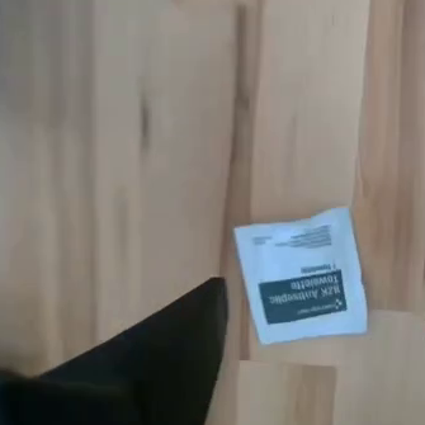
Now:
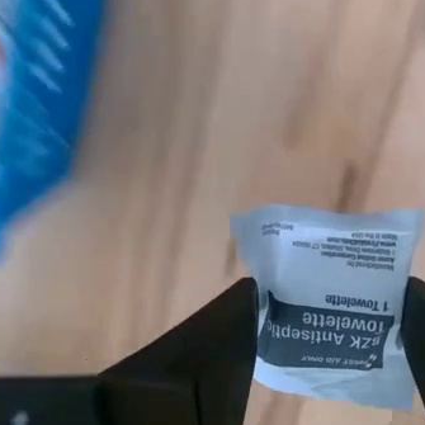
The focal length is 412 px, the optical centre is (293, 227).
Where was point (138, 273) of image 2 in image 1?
[59, 169]
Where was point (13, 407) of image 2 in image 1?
on the gripper
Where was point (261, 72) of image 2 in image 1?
out of view
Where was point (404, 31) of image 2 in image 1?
out of view
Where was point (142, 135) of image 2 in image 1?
[38, 25]
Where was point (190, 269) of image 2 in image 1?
[108, 154]
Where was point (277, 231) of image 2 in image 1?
moved
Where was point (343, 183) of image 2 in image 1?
[235, 31]
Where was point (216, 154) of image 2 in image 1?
[110, 28]
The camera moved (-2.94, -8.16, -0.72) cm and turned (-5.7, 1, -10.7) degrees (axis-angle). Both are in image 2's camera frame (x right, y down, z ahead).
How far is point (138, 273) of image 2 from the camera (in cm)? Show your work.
In image 1: (59, 169)
Lens distortion: small
Corrected for the turn = (59, 169) rotated by (5.7, -1, 10.7) degrees = (63, 81)
Shift in y = 81 - 273 = -192 px
Pixels from centre = 81 - 227 = -146 px
Depth = (focal length * move down - pixels from centre * move ahead) / shift = (412 * (-8.16) - (-146) * (-0.72)) / (-192) = (-3361.92 - 105.12) / (-192) = -3467.04 / (-192) = 18.1 cm
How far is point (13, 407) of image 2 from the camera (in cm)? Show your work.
In image 1: it moves with the camera, so can't triangulate
Depth ~ 3.3 cm
